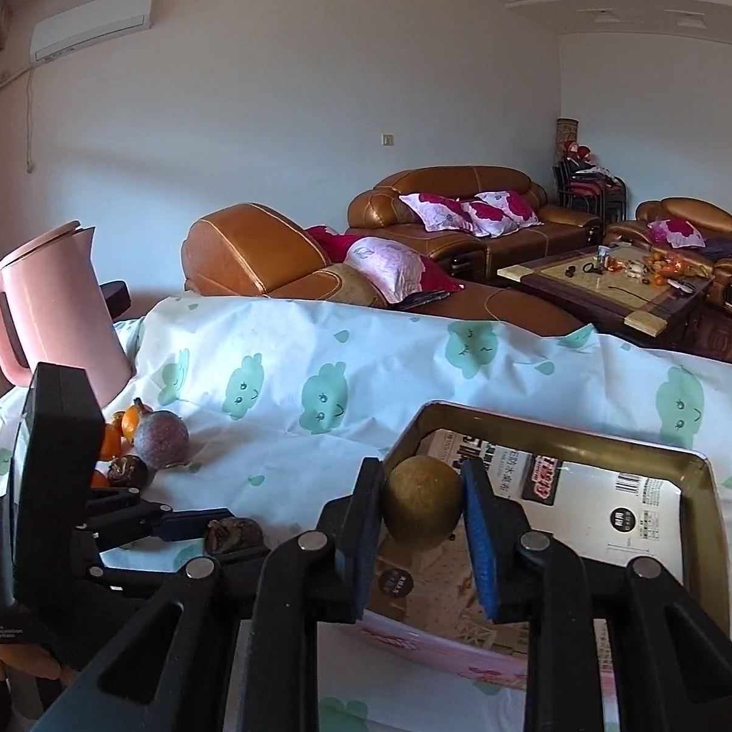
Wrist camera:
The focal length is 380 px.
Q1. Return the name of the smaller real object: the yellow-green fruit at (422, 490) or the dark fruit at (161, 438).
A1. the yellow-green fruit

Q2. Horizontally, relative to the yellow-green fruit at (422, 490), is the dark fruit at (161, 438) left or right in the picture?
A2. left

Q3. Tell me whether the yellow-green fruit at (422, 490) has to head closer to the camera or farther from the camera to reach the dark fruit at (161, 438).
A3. farther

